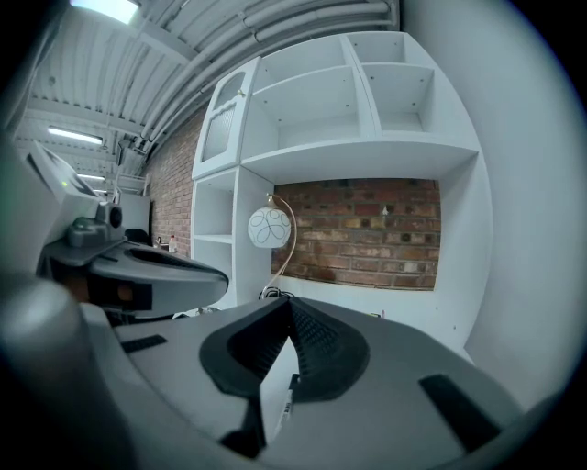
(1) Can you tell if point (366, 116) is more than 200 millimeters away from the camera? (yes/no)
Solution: yes
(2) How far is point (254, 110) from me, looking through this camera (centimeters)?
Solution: 44 centimeters
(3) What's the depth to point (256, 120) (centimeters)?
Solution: 46 centimeters
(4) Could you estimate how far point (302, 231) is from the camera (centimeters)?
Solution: 65 centimeters
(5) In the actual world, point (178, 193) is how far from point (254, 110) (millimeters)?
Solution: 1321 millimeters
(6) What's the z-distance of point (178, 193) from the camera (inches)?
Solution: 48 inches
